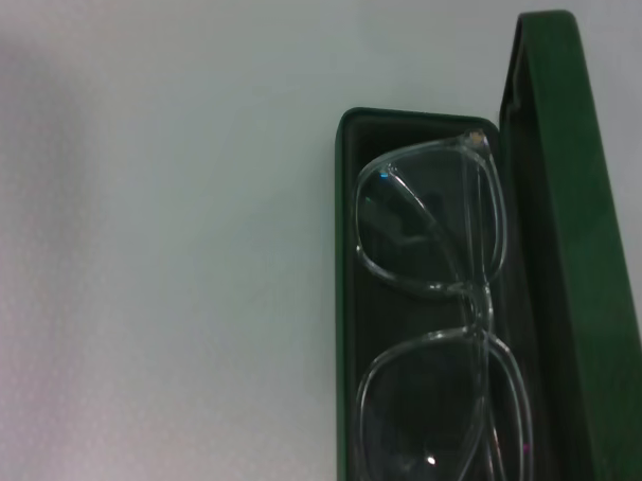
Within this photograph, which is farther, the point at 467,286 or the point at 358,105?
the point at 358,105

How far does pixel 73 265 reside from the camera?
0.757ft

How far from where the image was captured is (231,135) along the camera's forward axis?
0.860 feet

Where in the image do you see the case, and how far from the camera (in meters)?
(574,250), 0.170 meters

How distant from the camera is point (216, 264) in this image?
0.781 ft

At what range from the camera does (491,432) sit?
0.687 feet

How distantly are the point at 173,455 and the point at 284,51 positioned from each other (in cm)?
17.3

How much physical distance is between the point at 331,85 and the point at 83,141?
0.105 metres

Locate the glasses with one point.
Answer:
[437, 291]

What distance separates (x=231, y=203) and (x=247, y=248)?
0.020 metres

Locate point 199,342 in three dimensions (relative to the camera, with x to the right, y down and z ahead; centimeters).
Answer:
(-4.2, 3.6, 22.5)

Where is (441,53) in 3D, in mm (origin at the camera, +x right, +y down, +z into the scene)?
(55, -86, 294)

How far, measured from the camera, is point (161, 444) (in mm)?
210

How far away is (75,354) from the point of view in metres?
0.218

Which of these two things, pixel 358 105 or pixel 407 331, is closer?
pixel 407 331

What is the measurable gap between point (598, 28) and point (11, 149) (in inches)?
10.64

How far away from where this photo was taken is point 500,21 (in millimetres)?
308

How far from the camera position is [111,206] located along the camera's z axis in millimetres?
242

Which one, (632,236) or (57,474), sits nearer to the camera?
(57,474)
